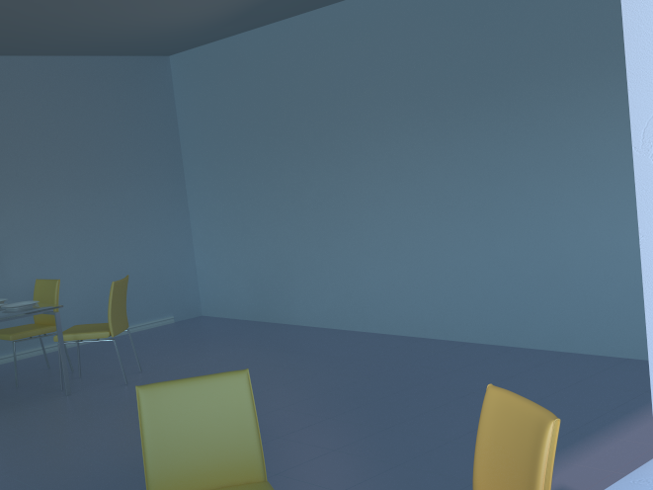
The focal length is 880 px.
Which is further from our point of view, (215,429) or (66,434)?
(66,434)

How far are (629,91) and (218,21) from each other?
565 cm

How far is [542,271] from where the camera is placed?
17.9ft

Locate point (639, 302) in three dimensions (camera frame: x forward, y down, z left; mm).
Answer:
(5005, 325, -1751)

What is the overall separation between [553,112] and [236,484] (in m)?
3.52

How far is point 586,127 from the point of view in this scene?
518 centimetres

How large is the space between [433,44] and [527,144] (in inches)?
40.7

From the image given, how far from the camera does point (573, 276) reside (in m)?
5.30

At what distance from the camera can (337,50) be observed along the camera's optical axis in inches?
262

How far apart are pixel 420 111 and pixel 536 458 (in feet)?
14.5

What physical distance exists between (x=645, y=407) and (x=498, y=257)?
1.72m

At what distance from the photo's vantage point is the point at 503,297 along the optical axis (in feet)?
18.7

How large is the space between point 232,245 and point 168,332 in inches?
38.2

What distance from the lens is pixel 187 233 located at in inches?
329

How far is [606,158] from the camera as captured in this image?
16.7 ft

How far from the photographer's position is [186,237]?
27.4 ft

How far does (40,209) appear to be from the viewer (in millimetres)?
7301

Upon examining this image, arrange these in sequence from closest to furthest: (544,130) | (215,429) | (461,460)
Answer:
(215,429) < (461,460) < (544,130)

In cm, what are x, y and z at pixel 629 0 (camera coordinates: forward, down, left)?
(147, -40, -50)

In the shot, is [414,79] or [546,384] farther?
[414,79]

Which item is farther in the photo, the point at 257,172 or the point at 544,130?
the point at 257,172

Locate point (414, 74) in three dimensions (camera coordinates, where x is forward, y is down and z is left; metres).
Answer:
(6.11, -1.18, -0.60)

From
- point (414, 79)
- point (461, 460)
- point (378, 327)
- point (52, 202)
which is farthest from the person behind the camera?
point (52, 202)
